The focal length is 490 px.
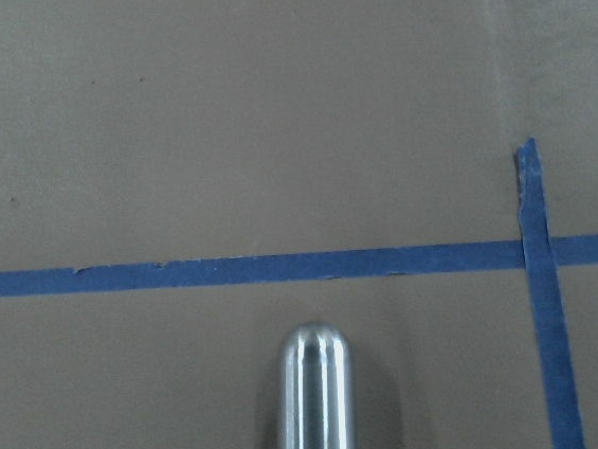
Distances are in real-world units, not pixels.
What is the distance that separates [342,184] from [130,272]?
0.086 meters

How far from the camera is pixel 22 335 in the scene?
0.598 feet

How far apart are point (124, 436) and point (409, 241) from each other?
0.121 m

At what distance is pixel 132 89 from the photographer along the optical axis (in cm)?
20.2

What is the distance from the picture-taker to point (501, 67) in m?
0.186

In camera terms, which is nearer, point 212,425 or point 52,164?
point 212,425

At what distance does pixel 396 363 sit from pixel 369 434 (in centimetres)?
2.4

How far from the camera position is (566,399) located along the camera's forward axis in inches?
6.19

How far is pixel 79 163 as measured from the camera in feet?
0.646

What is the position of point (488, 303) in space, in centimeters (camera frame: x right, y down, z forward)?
(6.4, 2.7, 16.7)

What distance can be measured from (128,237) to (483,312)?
131 millimetres

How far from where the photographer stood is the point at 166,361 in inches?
6.86

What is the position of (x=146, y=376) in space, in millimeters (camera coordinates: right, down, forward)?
(-54, 54, 174)

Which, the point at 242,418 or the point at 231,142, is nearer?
the point at 242,418

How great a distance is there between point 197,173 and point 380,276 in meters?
0.080

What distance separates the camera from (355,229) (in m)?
0.178

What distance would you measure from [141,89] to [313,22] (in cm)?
7.5

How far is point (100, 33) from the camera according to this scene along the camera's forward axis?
0.210m

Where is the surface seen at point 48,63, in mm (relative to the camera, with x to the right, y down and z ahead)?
(-108, -69, 210)

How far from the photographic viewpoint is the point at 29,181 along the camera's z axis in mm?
197

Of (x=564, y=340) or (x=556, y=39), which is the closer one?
(x=564, y=340)
